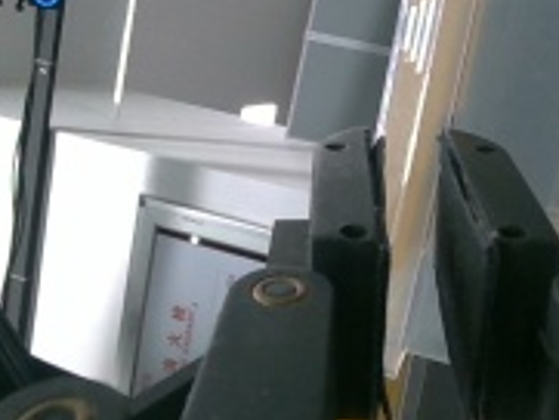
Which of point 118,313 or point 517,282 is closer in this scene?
point 517,282

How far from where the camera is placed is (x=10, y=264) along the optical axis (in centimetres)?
183.3

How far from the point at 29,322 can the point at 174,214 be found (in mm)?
531

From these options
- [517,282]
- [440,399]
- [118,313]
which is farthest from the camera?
[118,313]

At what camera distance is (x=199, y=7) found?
8.275ft

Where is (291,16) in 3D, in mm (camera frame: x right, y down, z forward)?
(60, -888, 3022)

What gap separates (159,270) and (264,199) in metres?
0.35

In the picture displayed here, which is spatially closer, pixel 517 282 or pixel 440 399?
pixel 517 282

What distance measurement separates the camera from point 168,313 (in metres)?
1.77

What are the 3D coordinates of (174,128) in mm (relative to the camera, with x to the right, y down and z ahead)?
(-315, -253, 2066)

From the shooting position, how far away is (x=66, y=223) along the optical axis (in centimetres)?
181.9

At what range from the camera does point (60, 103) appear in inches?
80.52

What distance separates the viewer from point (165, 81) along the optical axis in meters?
2.49

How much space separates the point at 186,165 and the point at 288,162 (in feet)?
1.11

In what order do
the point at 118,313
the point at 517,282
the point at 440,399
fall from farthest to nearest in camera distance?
the point at 118,313, the point at 440,399, the point at 517,282

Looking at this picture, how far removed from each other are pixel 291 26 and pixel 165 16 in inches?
31.84

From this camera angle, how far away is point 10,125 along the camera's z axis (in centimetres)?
175.6

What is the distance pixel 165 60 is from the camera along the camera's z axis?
245.5cm

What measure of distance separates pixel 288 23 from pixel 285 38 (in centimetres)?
7.1

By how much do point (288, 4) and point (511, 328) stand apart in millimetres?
3045

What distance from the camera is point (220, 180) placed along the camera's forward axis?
1636 mm

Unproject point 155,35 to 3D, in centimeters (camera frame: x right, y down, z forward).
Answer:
(-43.5, -62.3, 238.2)
